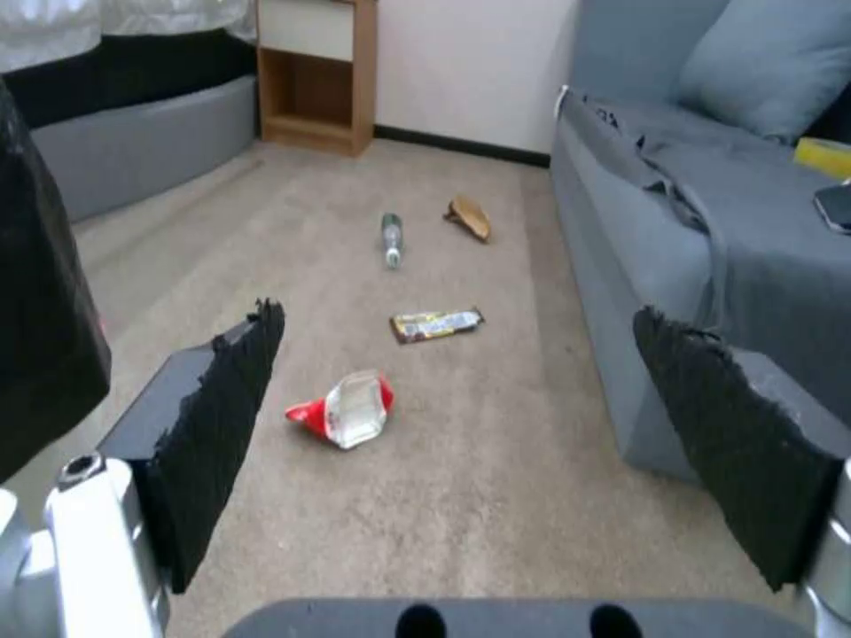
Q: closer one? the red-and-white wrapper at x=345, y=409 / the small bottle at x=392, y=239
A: That would be the red-and-white wrapper.
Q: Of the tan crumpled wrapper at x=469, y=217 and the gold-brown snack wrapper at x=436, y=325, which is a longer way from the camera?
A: The tan crumpled wrapper is further away.
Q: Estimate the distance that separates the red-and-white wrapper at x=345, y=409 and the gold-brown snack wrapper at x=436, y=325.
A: Best guess: 31.3 centimeters.
